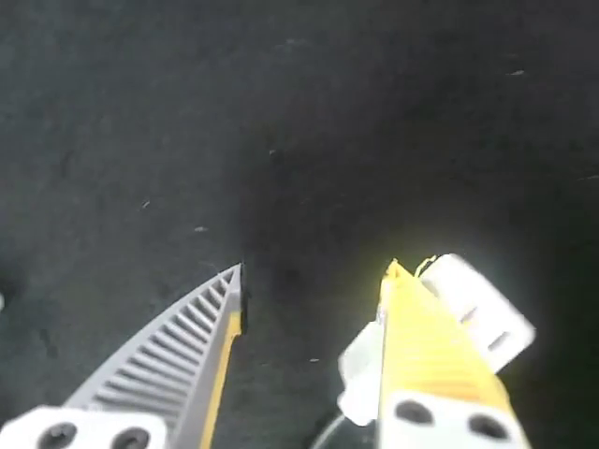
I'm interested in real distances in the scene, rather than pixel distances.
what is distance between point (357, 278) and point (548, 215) 6.3 centimetres
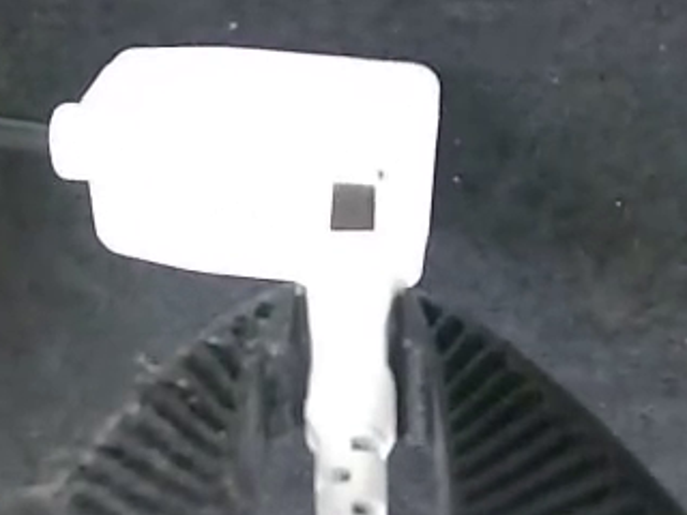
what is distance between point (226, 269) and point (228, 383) 4.2 centimetres
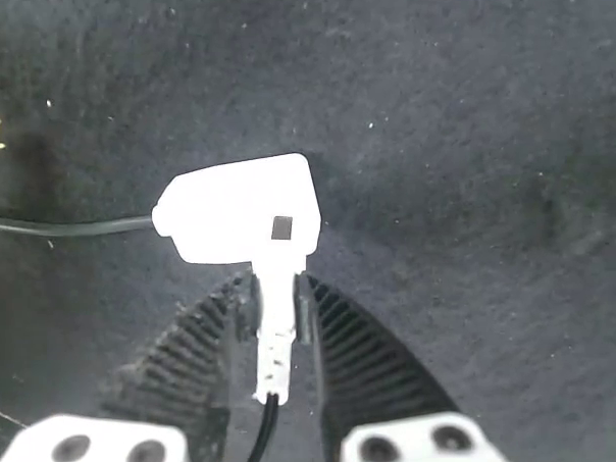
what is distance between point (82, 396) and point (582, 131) 24.4 centimetres
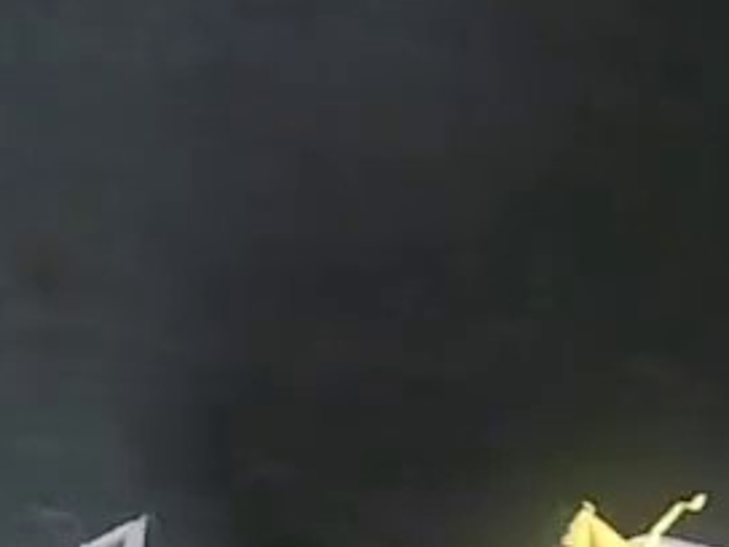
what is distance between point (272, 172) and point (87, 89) 2.2 centimetres
